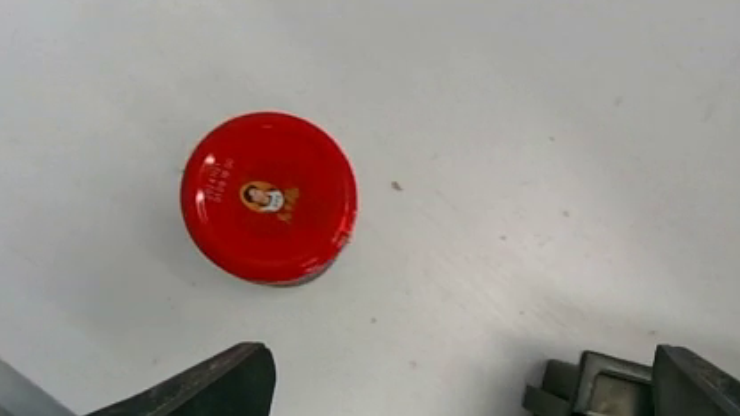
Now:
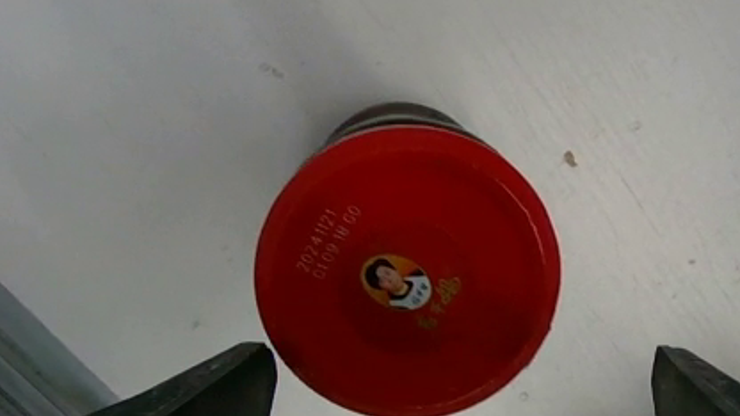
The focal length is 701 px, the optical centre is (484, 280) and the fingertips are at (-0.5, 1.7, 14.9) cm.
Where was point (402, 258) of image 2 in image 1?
[263, 182]
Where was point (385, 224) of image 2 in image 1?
[251, 165]
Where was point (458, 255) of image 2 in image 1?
[296, 176]
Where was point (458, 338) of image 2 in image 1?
[303, 224]
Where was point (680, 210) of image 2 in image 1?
[483, 204]
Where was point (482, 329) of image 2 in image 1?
[315, 217]
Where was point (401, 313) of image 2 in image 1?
[267, 214]
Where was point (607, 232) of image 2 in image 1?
[436, 230]
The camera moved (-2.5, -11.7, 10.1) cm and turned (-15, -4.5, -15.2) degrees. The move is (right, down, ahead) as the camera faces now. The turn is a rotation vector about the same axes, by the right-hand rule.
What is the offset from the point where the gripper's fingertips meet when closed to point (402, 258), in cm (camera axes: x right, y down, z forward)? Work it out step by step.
Same point in image 1: (263, 182)
Lens distortion: small
Corrected for the turn = (263, 182) rotated by (15, 4.5, 15.2) degrees = (366, -63)
Parallax in y = -63 - 258 = -321 px
Pixels from centre = -63 - 280 = -343 px
Depth = (focal length * move down - pixels from centre * move ahead) / parallax = (701 * (-11.7) - (-343) * 10.1) / (-321) = (-8201.7 - (-3464.3)) / (-321) = -4737.4 / (-321) = 14.8 cm
Right of the camera = (x - centre x) * depth / focal length = (402 - 484) * 14.8 / 701 = -1.7 cm
Down from the camera = (y - centre y) * depth / focal length = (258 - 280) * 14.8 / 701 = -0.5 cm
Offset = (right, down, depth) - fingertips = (-1.7, -0.5, 14.8) - (-0.5, 1.7, 14.9) = (-1.2, -2.2, -0.1) cm
Would closing now pinch that exact spot? no
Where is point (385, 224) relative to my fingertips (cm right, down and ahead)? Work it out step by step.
Same point in image 1: (251, 165)
Lens distortion: small
Corrected for the turn = (251, 165) rotated by (15, 4.5, 15.2) degrees = (358, -86)
Parallax in y = -86 - 224 = -310 px
Pixels from centre = -86 - 280 = -366 px
Depth = (focal length * move down - pixels from centre * move ahead) / parallax = (701 * (-11.7) - (-366) * 10.1) / (-310) = (-8201.7 - (-3696.6)) / (-310) = -4505.1 / (-310) = 14.5 cm
Right of the camera = (x - centre x) * depth / focal length = (385 - 484) * 14.5 / 701 = -2.0 cm
Down from the camera = (y - centre y) * depth / focal length = (224 - 280) * 14.5 / 701 = -1.2 cm
Offset = (right, down, depth) - fingertips = (-2.0, -1.2, 14.5) - (-0.5, 1.7, 14.9) = (-1.5, -2.9, -0.4) cm
Would closing now pinch that exact spot? no
